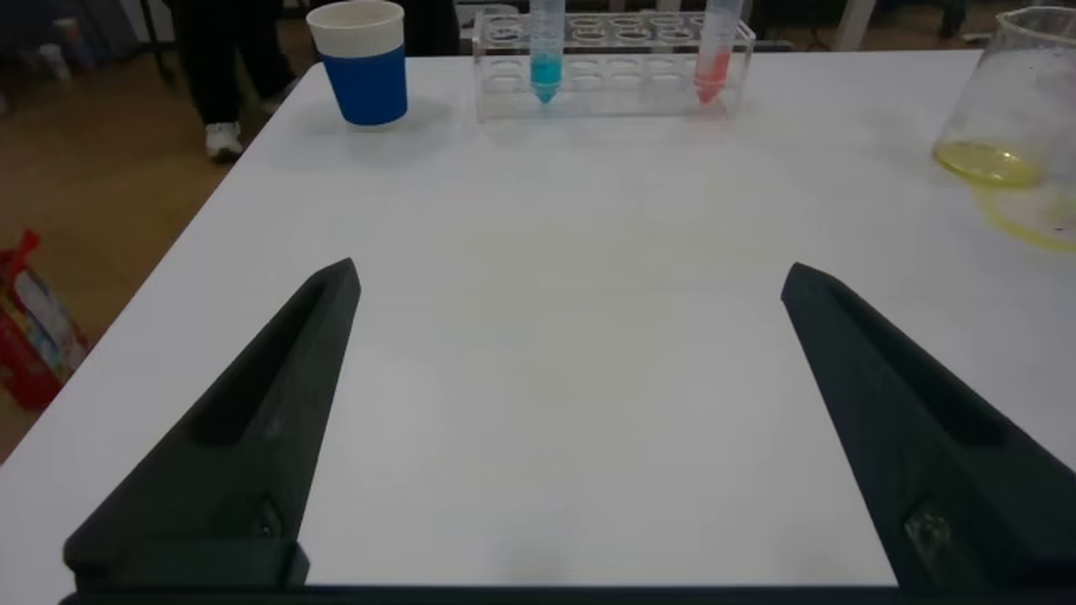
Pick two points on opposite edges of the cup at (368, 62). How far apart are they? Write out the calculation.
True size ≈ 6.3 cm
Opposite edges: (326, 65), (404, 61)
Size in pixels = √((404 − 326)² + (65 − 61)²) = 78 px
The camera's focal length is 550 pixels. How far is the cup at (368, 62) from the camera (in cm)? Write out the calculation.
Depth = focal length × true size ÷ size in pixels = 550 × 6.3 ÷ 78 = 44.4 cm
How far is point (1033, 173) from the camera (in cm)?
40.0
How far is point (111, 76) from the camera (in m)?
2.496
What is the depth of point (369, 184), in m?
0.420
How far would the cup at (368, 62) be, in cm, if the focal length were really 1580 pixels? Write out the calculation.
Depth = focal length × true size ÷ size in pixels = 1580 × 6.3 ÷ 78 = 127.6 cm
